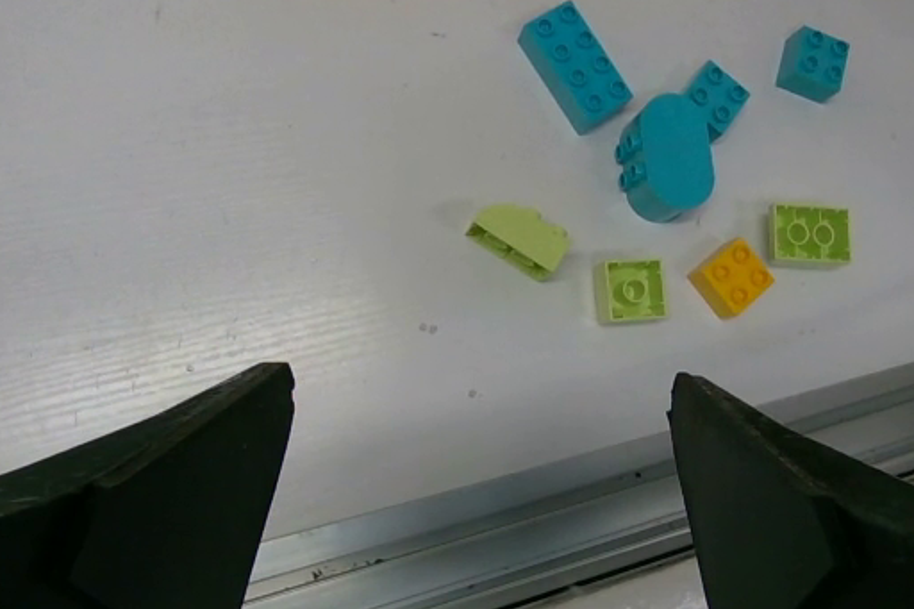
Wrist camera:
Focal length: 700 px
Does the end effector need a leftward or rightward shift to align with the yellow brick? right
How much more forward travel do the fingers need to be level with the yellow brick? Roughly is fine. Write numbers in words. seven inches
